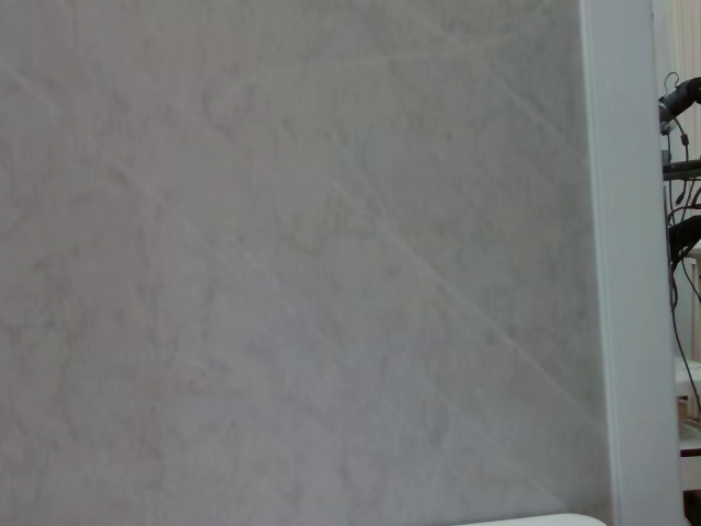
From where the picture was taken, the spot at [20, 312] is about 0.524 m away.
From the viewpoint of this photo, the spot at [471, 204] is 0.533 m away.
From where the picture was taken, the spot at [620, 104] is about 0.526 m away.
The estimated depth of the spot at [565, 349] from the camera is 0.549 m.
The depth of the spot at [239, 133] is 0.517 m.
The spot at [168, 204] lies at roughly 0.519 m from the camera.
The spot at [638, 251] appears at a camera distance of 0.537 m.
